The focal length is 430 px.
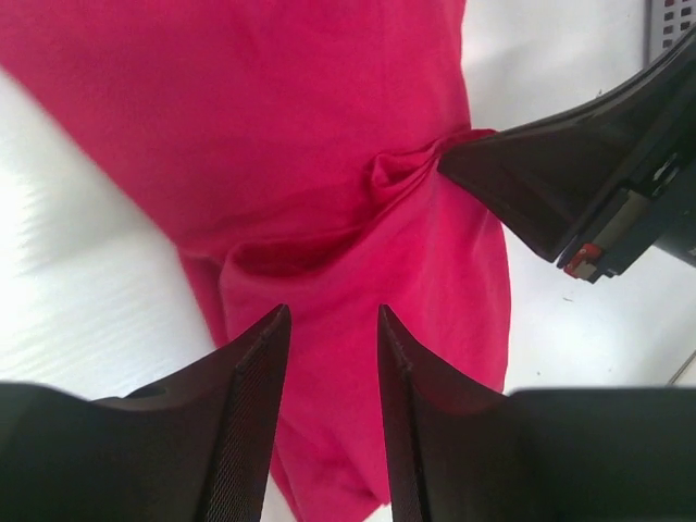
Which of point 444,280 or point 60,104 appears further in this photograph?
point 444,280

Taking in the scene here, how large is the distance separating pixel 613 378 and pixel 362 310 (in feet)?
1.281

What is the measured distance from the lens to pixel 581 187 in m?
0.190

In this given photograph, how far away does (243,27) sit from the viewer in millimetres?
177

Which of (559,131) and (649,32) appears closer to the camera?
(559,131)

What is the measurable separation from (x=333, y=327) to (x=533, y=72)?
0.771 feet

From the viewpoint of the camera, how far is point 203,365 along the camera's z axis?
0.092 m

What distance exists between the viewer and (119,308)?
0.182 metres

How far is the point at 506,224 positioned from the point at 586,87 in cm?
20.4

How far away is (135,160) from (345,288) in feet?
0.367

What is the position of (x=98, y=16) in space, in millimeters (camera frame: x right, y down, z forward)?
(-88, -88, 150)

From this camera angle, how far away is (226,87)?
179 mm

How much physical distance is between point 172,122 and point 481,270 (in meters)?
0.192

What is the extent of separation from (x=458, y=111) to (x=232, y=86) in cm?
13.4

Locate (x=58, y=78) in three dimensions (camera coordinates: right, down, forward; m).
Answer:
(-0.104, -0.067, 0.152)

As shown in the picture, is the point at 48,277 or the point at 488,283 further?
the point at 488,283

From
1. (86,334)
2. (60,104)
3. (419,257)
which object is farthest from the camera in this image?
(419,257)

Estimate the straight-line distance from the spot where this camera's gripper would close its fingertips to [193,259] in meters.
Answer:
0.077

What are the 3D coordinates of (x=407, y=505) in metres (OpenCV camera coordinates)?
(0.011, 0.044, 0.078)

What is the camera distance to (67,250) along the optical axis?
16.8 centimetres

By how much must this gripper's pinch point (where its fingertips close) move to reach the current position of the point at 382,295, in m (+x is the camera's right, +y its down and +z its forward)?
(0.024, 0.000, 0.081)

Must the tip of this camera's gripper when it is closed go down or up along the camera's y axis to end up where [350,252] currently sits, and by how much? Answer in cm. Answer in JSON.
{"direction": "up", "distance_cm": 2.3}

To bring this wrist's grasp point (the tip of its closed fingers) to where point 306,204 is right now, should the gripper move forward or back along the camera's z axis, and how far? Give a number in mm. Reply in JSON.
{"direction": "forward", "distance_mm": 58}

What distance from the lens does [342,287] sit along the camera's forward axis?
21.9 cm

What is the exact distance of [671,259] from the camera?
500 millimetres

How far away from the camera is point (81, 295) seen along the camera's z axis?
6.83 inches

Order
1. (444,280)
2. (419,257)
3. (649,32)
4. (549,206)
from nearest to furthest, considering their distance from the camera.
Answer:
(549,206) < (419,257) < (444,280) < (649,32)
